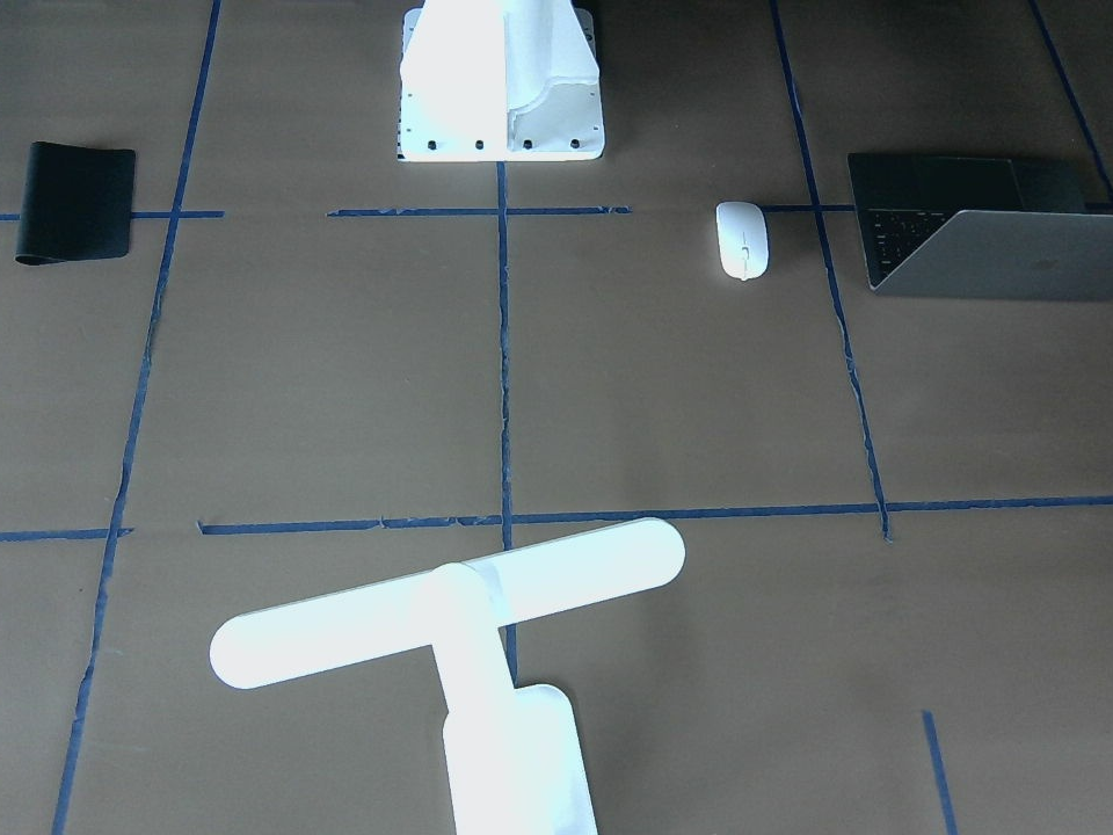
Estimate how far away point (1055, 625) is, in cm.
81.4
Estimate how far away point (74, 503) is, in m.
0.821
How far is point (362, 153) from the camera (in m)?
1.021
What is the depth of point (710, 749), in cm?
75.2
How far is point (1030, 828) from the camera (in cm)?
73.8
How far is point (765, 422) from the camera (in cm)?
89.2
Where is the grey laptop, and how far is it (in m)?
(953, 227), 0.781 m
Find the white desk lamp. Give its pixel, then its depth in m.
(514, 759), 0.420 m
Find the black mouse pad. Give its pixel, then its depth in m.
(77, 202), 0.968 m
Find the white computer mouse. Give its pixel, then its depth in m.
(741, 226), 0.975 m
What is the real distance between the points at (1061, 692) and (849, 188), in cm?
62.8
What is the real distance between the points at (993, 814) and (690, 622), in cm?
32.1
